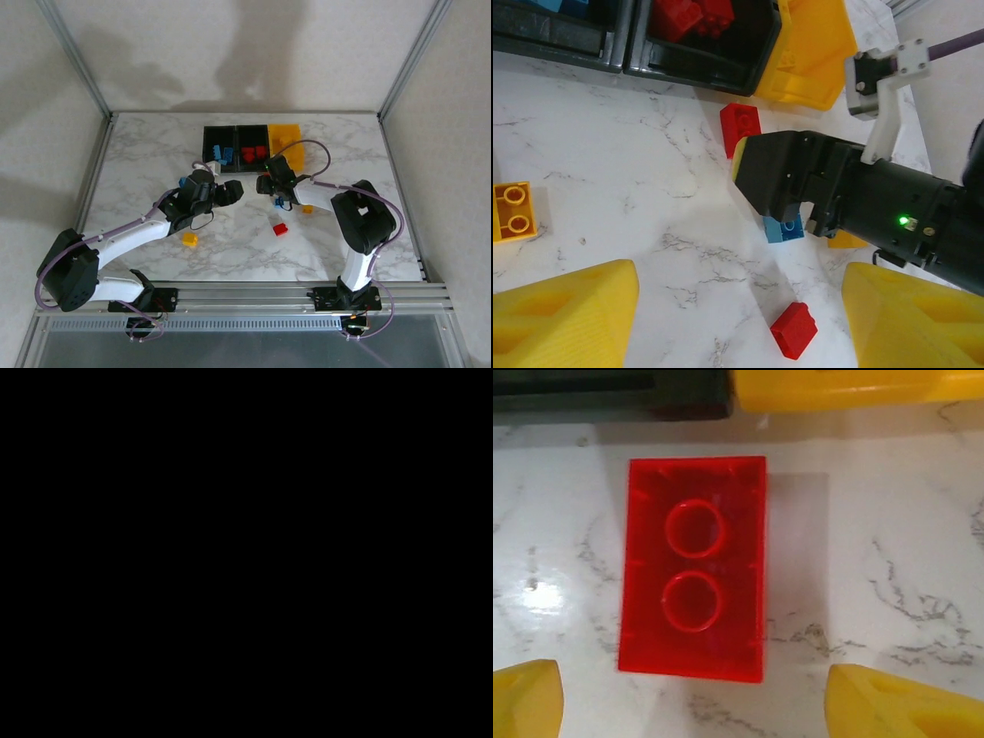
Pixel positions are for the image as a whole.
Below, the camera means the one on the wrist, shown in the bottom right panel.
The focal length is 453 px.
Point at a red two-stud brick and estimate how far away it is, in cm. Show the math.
Position in the image: (694, 566)
Edge pixels: (690, 677), (697, 458)
Apparent span = √((697 - 690)² + (677 - 458)²) = 219 px
Physical span ≈ 4.7 cm
Distance from the camera = focal length × physical span / apparent span = 453 × 4.7 / 219 = 9.7 cm
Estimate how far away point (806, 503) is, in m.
0.12
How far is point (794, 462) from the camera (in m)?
0.12
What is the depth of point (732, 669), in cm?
9.3
